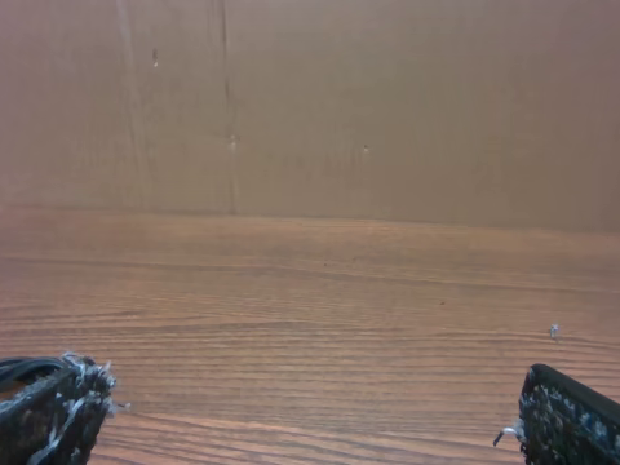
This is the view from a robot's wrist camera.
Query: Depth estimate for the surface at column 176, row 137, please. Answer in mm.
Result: 618 mm
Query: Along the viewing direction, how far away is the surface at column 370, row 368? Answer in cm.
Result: 35 cm
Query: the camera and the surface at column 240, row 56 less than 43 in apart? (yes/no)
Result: Yes
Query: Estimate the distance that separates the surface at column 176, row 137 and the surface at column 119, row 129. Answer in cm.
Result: 9 cm
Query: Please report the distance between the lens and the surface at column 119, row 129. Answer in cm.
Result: 62 cm
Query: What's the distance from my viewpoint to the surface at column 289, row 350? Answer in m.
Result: 0.37 m
